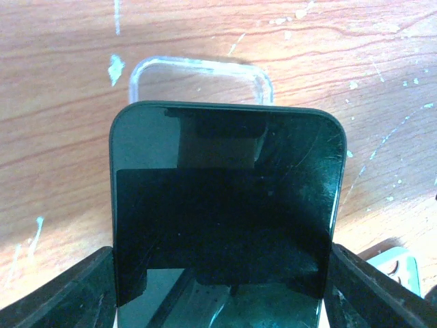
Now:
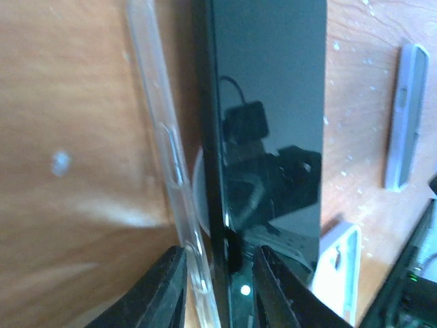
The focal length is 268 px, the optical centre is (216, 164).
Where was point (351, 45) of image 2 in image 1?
[379, 76]
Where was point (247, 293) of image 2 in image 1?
hidden
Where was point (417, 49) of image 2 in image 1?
out of view
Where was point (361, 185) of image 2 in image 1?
[429, 207]
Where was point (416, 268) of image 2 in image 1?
out of view
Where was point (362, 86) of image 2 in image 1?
[406, 109]
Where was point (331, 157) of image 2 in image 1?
[365, 185]
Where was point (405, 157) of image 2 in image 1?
out of view
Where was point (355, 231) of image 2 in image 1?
[413, 257]
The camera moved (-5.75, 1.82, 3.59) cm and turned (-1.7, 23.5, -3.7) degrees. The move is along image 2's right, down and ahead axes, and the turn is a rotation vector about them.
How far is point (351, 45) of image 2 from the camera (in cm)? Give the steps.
Match in image 1: (379, 76)
Lens distortion: small
Without the rotation = (379, 76) rotated by (1.7, -23.5, 3.7) degrees = (258, 86)
Shift in x = 258 - 351 = -93 px
Pixels from centre = 258 - 216 = 42 px
Depth = (focal length × move right - pixels from centre × move ahead) / shift = (268 × (-5.75) - 42 × 3.59) / (-93) = (-1541 - 150.78) / (-93) = -1691.78 / (-93) = 18.2 cm
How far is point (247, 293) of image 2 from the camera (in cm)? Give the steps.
Match in image 1: hidden, so can't triangulate
Depth ≈ 10.8 cm
